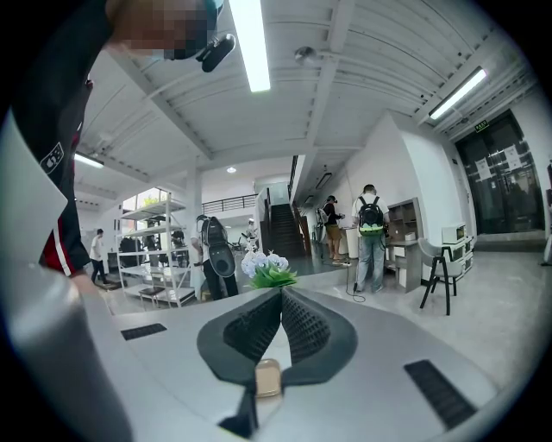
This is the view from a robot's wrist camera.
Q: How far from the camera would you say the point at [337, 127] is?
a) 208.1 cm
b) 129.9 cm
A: a)
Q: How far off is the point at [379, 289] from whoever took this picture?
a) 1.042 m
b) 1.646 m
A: b)
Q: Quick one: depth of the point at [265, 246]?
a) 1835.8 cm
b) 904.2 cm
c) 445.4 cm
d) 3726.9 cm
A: c)
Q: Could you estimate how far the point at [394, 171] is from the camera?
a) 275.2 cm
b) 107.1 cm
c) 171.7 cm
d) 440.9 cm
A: c)
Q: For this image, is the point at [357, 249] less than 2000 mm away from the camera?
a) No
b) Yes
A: a)
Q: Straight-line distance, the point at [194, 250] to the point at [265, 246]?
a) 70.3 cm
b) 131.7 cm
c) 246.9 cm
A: c)
